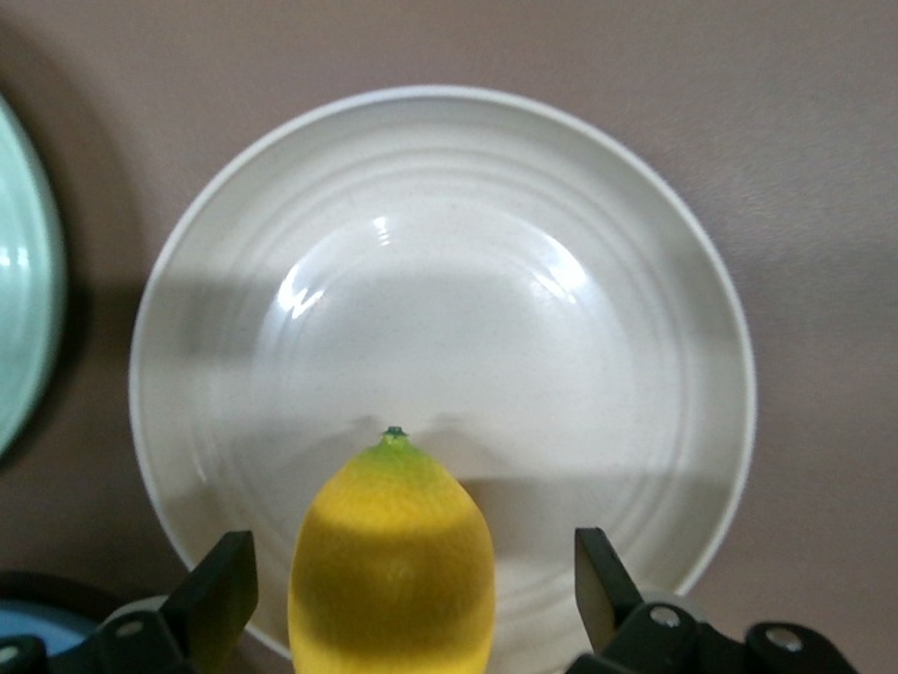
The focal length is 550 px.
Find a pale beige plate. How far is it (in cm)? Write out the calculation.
Pixel: (463, 323)
Endpoints: (132, 352), (755, 403)
Span in the image = √((755 - 132)² + (403 - 352)²) = 625 px
Physical span ≈ 19.7 cm
Distance = focal length × physical span / span in the image = 550 × 19.7 / 625 = 17.3 cm
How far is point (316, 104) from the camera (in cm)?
18.4
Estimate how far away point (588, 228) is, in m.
0.17
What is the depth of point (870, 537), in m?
0.19
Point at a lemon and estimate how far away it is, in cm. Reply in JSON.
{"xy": [394, 563], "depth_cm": 13.9}
